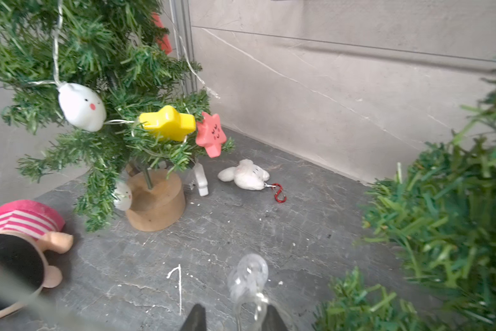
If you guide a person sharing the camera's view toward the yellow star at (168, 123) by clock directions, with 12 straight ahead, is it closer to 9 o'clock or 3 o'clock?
9 o'clock.
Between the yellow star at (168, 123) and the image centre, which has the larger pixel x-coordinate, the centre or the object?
The centre.
